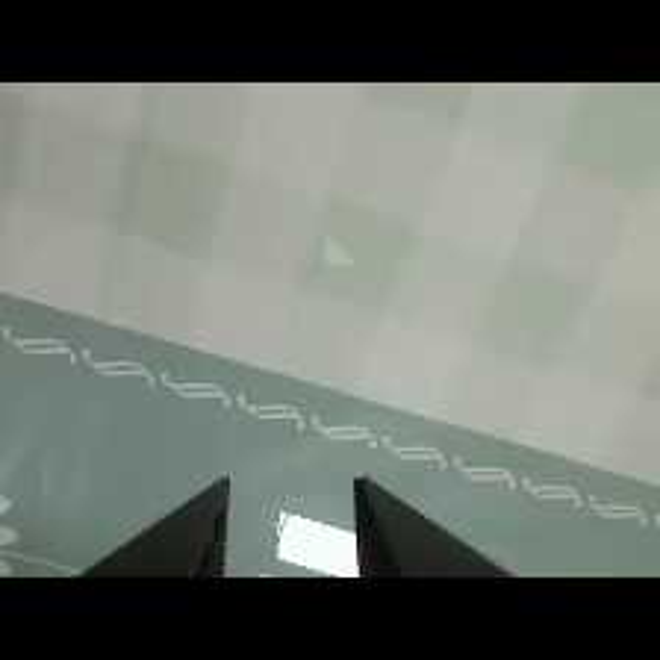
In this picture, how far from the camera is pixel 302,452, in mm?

Pixel 302,452 sits 326 millimeters from the camera.

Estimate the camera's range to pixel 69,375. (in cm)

The range from the camera to pixel 69,375 is 30.9 centimeters.

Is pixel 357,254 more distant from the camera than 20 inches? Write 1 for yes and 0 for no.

0

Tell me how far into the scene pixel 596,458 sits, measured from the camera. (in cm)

From the viewpoint of this photo, pixel 596,458 is 32.9 centimeters away.

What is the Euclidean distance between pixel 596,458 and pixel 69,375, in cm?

The direct distance between pixel 596,458 and pixel 69,375 works out to 25.4 centimeters.

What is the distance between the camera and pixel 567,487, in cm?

The estimated depth of pixel 567,487 from the camera is 33.5 centimeters.

